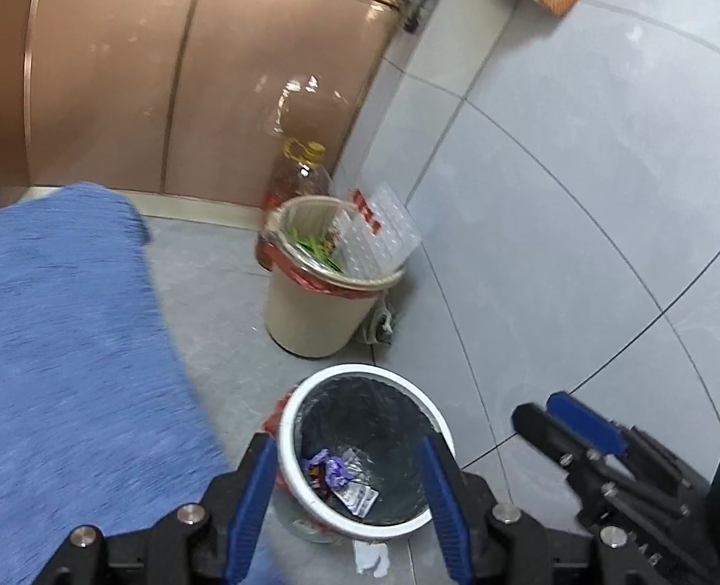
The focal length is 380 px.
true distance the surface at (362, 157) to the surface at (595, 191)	0.53 metres
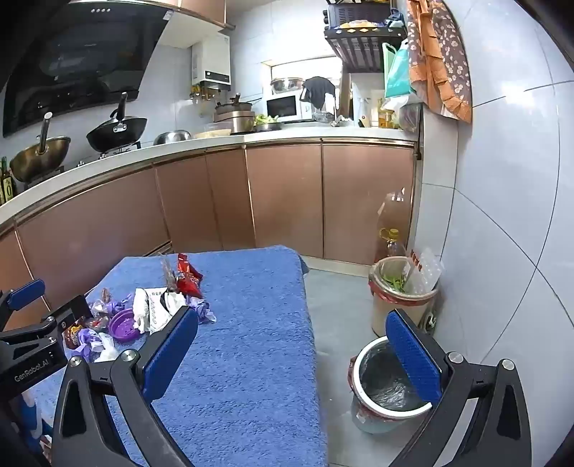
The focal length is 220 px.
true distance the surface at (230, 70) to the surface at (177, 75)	0.48 metres
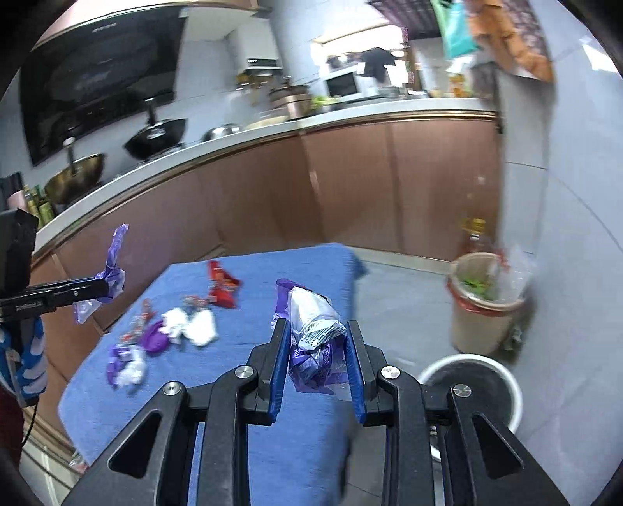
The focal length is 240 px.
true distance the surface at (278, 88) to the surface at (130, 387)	1.68 metres
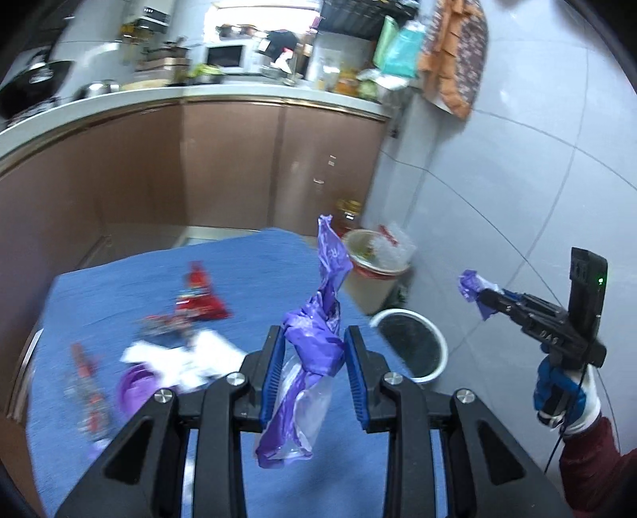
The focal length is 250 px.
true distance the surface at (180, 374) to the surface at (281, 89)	1.01 metres
